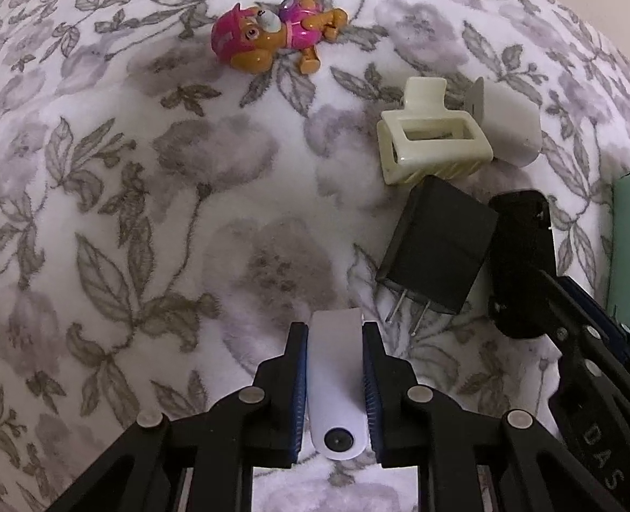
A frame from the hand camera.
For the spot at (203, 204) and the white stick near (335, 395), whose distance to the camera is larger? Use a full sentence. Seen from the camera, of the spot at (203, 204) and the white stick near (335, 395) the further one is the spot at (203, 204).
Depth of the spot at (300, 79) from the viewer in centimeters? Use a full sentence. Measured from the camera, the spot at (300, 79) is 16.9 centimetres away.
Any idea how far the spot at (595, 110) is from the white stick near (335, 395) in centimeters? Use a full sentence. In the real scene, the spot at (595, 110) and the white stick near (335, 395) are separated by 29.3 centimetres, point to point.
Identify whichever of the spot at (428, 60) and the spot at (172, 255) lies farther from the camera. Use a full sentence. Of the spot at (428, 60) and the spot at (172, 255), the one with the larger depth is the spot at (428, 60).
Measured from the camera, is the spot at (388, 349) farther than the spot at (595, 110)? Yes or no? no
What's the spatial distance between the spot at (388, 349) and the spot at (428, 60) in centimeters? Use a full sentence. The spot at (388, 349) and the spot at (428, 60) sit about 17.7 centimetres from each other.
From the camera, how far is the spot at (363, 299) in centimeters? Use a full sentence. The camera is separated from the spot at (363, 299) by 15.3 centimetres.
